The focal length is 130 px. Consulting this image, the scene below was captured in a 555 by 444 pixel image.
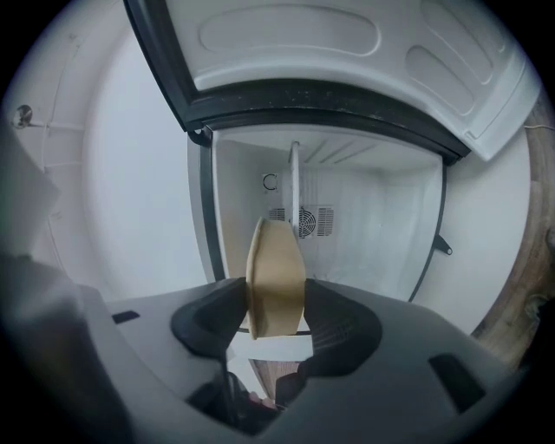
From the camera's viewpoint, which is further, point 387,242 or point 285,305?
point 387,242

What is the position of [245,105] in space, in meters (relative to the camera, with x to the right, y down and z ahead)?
(-0.033, -0.115, 0.105)

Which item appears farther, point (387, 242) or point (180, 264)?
point (180, 264)

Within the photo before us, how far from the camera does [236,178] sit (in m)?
0.236

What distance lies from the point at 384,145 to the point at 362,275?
393 millimetres

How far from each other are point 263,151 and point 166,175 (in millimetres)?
523

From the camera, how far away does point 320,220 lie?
375 millimetres

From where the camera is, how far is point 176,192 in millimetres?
478

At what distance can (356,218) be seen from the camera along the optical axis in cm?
36.9

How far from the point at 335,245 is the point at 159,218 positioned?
30.55 inches

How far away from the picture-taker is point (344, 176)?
0.345 meters

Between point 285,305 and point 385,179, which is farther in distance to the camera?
point 385,179

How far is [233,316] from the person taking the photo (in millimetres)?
78

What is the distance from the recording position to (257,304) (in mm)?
94

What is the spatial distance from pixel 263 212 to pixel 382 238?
1.216 ft

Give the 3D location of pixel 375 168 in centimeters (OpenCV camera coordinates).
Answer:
(28.9, -15.1, 32.1)

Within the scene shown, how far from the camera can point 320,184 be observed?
13.89 inches
